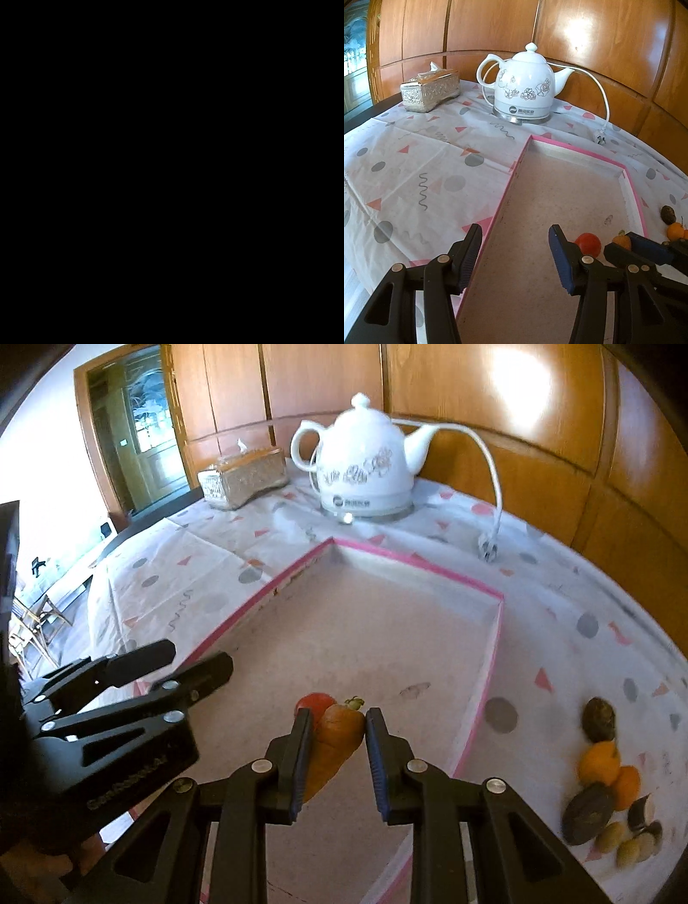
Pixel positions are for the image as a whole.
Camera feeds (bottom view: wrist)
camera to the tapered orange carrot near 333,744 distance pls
108 millimetres.
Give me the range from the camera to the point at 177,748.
71 millimetres, roughly.
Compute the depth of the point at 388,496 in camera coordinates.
The depth is 326 millimetres.
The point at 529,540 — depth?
About 300 millimetres from the camera.
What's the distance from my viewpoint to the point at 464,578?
Depth: 217 millimetres.
